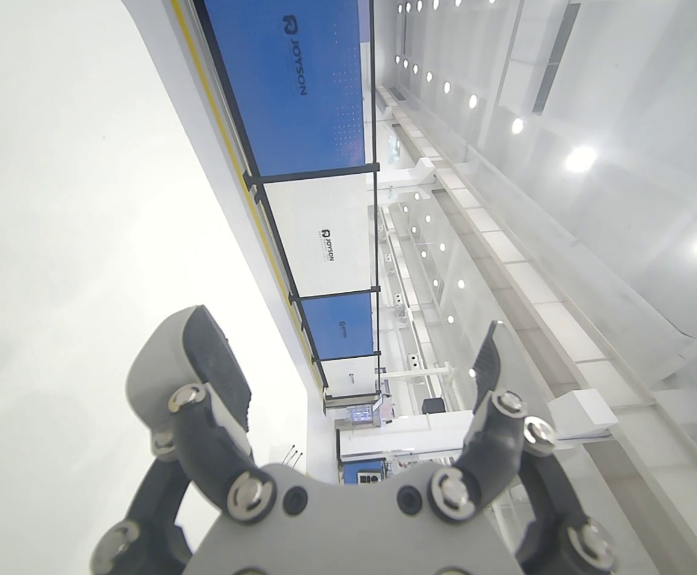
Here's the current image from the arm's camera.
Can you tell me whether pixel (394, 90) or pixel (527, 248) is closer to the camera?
pixel (527, 248)
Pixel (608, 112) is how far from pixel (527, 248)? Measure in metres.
1.65 metres
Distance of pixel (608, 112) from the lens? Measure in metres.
2.37 metres
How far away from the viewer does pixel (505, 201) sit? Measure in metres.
3.99 metres
